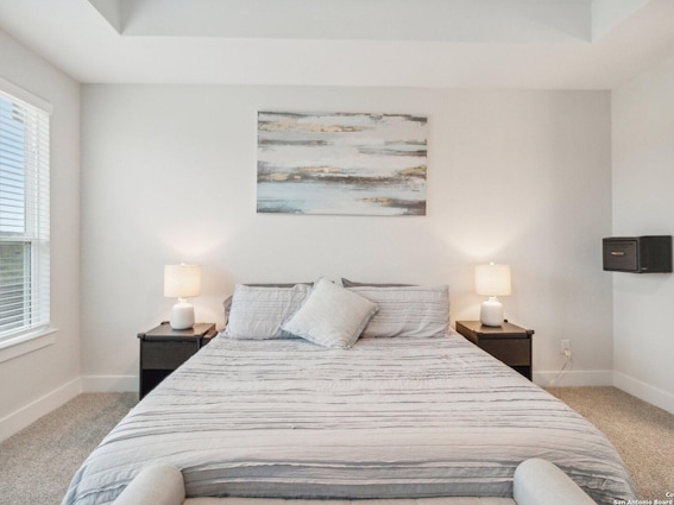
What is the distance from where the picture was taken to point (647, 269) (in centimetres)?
268

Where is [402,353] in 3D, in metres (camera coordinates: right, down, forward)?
(0.38, 0.60, 2.17)

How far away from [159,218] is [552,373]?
143 inches

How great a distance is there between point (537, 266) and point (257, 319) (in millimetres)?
2414

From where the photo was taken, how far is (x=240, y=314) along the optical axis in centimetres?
255

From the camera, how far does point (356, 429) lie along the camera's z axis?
126cm

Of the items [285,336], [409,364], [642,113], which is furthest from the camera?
[642,113]

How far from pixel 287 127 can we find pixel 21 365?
256cm

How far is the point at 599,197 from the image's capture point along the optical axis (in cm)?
322

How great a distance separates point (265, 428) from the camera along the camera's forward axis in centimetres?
127

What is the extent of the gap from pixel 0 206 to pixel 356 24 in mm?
2574

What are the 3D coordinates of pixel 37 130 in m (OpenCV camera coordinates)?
(-2.16, -0.88, 2.63)

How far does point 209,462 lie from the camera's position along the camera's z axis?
1.14m

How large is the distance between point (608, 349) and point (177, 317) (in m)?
3.61

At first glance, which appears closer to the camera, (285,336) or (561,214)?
(285,336)

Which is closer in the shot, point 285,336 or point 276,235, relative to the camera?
point 285,336

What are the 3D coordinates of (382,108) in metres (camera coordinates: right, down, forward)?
(0.38, -1.23, 3.14)

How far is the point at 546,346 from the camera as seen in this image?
126 inches

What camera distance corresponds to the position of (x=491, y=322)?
2.88 metres

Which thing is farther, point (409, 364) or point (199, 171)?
point (199, 171)

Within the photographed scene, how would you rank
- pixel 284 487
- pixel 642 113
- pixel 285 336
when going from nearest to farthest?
pixel 284 487, pixel 285 336, pixel 642 113

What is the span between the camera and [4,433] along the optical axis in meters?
2.28

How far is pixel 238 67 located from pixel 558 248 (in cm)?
303
